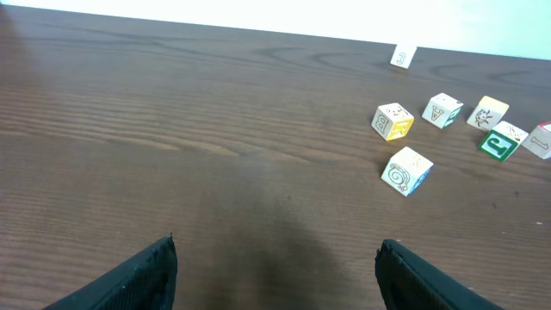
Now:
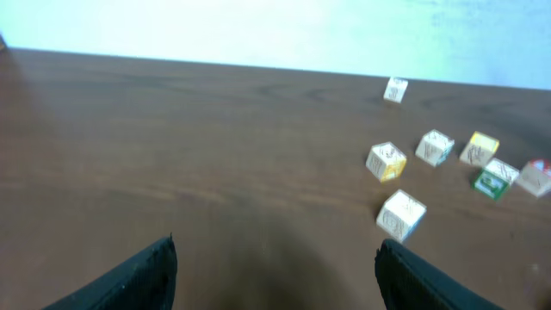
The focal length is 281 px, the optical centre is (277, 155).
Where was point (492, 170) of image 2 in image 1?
[501, 131]
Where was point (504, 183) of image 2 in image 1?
[512, 143]
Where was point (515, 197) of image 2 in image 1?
[521, 159]
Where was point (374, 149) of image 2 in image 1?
[381, 108]
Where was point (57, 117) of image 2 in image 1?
[54, 71]
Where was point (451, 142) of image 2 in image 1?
[460, 104]
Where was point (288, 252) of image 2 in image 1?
[292, 202]
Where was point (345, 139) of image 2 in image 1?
[351, 101]
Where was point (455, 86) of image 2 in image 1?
[464, 55]
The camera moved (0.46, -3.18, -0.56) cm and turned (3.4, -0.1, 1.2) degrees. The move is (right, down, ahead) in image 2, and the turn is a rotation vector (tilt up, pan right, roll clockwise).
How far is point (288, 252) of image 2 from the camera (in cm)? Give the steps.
Same point in image 1: (292, 202)
Lens distortion: small
Corrected for the turn = (292, 202) rotated by (-3.4, 0.1, -1.2) degrees = (294, 219)
Parallax in y = 219 - 252 = -33 px
Pixels from centre = 219 - 155 = 64 px
Depth = (focal length · move down - pixels from centre · move ahead) / parallax = (281 · (-3.18) - 64 · (-0.56)) / (-33) = (-893.58 - (-35.84)) / (-33) = -857.74 / (-33) = 26.0 cm
